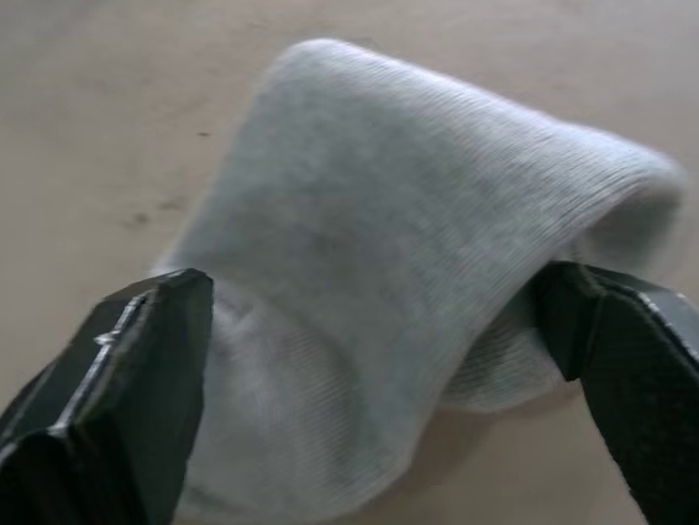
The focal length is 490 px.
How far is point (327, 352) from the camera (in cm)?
10.1
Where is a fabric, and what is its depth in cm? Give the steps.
Location: (377, 221)
Edge pixels: (202, 205), (532, 397)
Span in the image = sqrt((532 - 202)^2 + (397 - 205)^2) = 382 px
Actual span: about 8.2 cm
Depth = focal length * actual span / span in the image = 490 * 8.2 / 382 = 10.5 cm
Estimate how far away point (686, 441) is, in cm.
6.2
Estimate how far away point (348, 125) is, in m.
0.10
